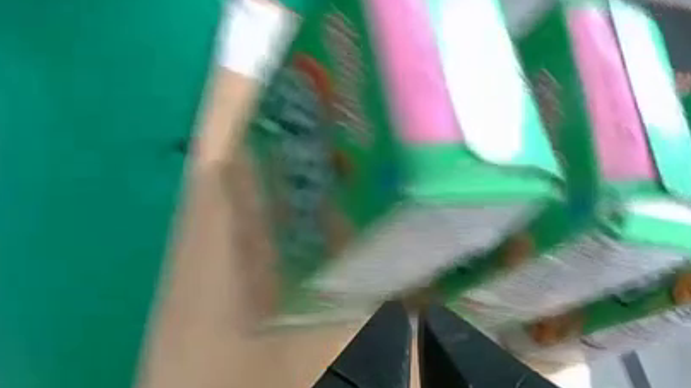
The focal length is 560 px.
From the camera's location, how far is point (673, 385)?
1565 millimetres

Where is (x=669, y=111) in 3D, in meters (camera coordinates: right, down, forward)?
(0.083, -0.021, 0.139)

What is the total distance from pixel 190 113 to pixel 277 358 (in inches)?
9.68

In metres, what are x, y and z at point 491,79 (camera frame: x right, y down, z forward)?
(0.031, -0.024, 0.119)

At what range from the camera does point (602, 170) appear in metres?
0.127

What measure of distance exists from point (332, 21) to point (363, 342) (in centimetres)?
7.9

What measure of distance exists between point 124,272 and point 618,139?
0.289 metres

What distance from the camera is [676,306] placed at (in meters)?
0.169

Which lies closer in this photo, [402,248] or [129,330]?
[402,248]

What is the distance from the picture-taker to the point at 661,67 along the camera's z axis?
147 millimetres

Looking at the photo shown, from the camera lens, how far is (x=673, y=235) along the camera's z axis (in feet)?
0.418

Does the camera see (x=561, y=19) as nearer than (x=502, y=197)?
No

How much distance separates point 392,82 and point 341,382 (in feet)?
0.199

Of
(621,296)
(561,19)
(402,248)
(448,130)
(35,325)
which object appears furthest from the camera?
(35,325)

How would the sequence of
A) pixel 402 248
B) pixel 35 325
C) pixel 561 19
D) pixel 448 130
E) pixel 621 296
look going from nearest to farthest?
pixel 448 130 < pixel 402 248 < pixel 561 19 < pixel 621 296 < pixel 35 325

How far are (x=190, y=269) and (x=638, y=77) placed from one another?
0.506 feet

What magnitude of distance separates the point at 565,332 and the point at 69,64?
0.345 metres

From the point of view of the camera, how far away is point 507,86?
0.394 feet

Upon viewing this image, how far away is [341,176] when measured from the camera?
12.7 centimetres

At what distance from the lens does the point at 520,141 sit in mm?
115

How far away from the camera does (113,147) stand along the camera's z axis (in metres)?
0.365

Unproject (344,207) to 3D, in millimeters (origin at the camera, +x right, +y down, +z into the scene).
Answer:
(0, 3, 126)

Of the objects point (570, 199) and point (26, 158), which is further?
point (26, 158)
